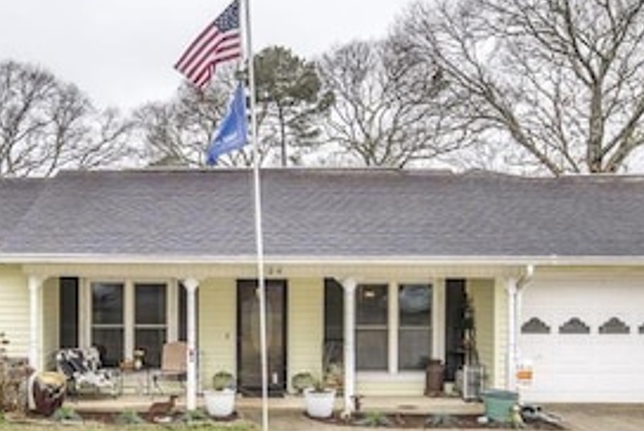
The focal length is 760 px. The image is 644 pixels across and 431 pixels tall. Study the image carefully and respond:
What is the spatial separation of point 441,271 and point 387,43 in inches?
696

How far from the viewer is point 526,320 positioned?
1401 cm

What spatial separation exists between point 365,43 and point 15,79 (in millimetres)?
15326

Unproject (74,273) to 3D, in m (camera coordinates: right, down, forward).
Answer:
(-4.25, 0.99, 12.43)

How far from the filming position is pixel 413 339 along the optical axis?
1450 centimetres

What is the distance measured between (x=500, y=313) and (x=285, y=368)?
12.9 ft

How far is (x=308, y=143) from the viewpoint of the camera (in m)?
29.3

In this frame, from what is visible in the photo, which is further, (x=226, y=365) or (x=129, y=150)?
(x=129, y=150)

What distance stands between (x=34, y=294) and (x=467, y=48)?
19939 mm

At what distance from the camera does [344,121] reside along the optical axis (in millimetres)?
29930

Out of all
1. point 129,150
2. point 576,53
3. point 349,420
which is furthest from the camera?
point 129,150

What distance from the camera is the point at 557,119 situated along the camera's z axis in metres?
27.7

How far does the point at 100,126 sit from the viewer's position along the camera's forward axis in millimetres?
33042

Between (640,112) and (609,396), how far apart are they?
14837 millimetres

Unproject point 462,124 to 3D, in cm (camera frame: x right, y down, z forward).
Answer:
(480, -314, 2853)

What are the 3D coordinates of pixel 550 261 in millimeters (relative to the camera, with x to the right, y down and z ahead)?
(3704, 823, 13394)

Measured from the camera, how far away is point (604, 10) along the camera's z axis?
86.5 feet

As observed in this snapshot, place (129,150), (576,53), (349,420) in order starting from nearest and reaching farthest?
(349,420), (576,53), (129,150)

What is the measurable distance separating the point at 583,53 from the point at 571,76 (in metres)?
0.85

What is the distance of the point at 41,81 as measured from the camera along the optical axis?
3284 cm

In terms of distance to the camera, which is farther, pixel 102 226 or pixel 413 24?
pixel 413 24

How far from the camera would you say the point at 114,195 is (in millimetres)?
14991
